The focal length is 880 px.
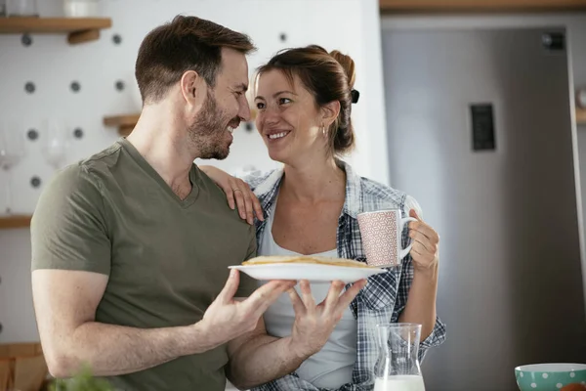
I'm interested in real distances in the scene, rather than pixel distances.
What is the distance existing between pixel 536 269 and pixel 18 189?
2066 millimetres

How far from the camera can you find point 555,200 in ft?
11.5

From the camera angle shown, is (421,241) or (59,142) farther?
(59,142)

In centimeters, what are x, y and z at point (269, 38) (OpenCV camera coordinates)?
(-10, -64, 361)

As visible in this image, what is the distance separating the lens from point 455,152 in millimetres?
3463

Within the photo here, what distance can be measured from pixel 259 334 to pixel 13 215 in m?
1.54

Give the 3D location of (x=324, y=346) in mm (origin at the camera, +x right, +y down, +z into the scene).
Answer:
(77, 367, 2135)

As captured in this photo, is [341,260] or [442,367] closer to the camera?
[341,260]

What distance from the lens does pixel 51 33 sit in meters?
3.44

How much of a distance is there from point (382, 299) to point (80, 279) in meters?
0.76

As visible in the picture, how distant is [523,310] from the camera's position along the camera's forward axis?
350cm

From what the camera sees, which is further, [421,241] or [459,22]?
[459,22]

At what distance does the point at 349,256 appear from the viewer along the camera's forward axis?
2172mm

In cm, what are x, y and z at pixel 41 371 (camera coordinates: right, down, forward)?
(-79, 56, 277)

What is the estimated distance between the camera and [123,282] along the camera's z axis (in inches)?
71.1

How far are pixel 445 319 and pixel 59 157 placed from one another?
1613 mm

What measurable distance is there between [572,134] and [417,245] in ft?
5.94

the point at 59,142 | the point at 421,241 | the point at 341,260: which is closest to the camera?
the point at 341,260

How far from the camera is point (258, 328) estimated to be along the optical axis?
209cm

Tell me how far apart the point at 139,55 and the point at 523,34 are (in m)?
1.98

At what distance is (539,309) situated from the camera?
3512 millimetres

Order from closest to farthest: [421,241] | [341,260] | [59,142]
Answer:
[341,260] → [421,241] → [59,142]

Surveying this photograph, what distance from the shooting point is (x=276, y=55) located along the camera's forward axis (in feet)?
7.89
